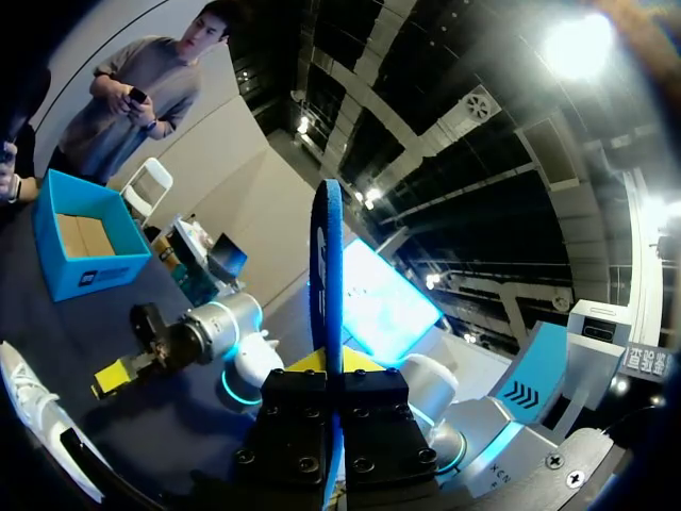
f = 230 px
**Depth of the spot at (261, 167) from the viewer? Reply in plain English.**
Estimated at 2.35 m.

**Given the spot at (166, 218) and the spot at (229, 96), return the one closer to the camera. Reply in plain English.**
The spot at (229, 96) is nearer the lens.

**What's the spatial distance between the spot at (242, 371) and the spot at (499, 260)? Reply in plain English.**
It comes to 6.06 m.

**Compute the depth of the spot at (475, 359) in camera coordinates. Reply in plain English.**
Close to 2.25 m.

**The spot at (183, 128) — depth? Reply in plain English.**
1.55 m from the camera.

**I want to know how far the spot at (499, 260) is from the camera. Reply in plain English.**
The spot at (499, 260) sits about 4.66 m away.

